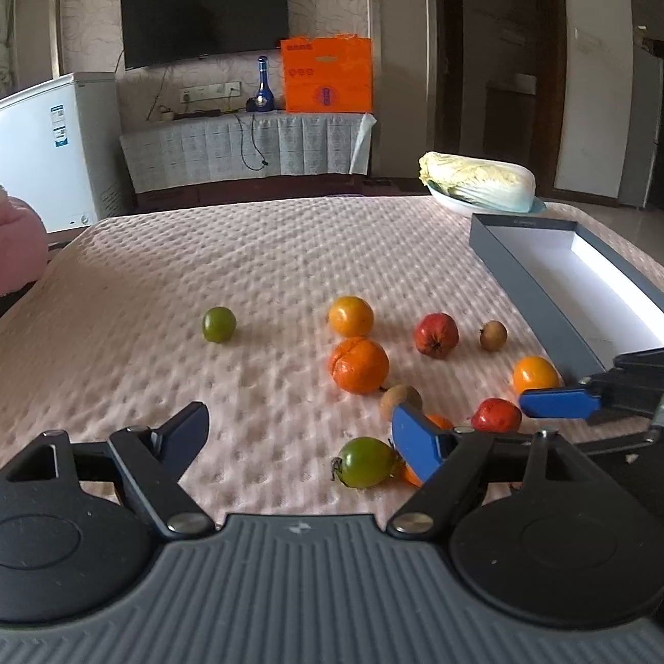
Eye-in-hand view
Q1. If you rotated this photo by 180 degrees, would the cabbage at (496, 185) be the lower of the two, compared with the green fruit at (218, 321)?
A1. yes

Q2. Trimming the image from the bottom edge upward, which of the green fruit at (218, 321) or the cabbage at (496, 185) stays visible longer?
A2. the cabbage

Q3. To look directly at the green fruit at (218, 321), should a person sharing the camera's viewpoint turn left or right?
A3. left

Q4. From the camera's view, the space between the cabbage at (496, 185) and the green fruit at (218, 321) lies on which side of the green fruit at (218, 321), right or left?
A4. right

